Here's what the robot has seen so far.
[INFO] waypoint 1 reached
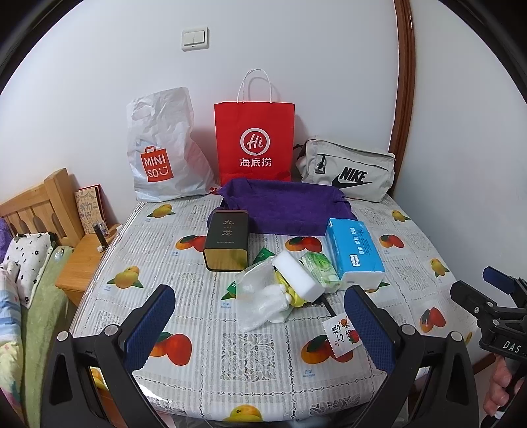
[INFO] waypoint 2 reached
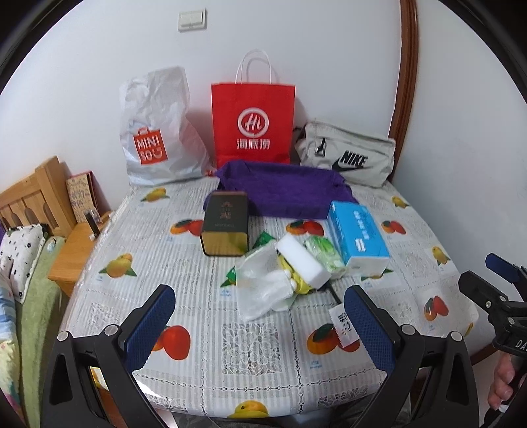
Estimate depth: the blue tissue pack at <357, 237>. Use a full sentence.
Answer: The camera sees the blue tissue pack at <357, 237> at a depth of 330 mm.
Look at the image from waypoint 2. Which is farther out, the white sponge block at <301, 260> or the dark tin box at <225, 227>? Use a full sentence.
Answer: Between the white sponge block at <301, 260> and the dark tin box at <225, 227>, the greater distance from the camera belongs to the dark tin box.
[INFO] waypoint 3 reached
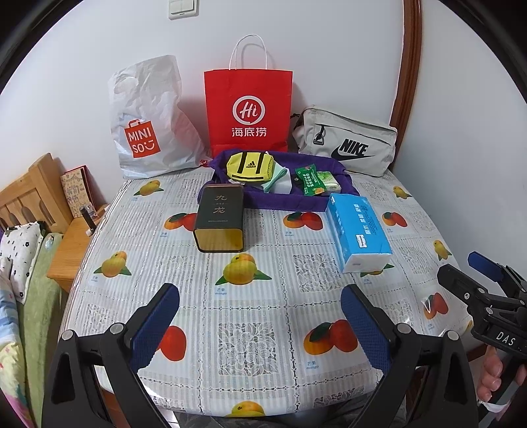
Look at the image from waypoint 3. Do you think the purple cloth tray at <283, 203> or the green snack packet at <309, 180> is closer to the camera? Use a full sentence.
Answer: When the purple cloth tray at <283, 203> and the green snack packet at <309, 180> are compared by distance to the camera, the closer is the purple cloth tray.
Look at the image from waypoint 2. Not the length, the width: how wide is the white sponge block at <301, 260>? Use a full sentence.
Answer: The span of the white sponge block at <301, 260> from edge to edge is 31 mm.
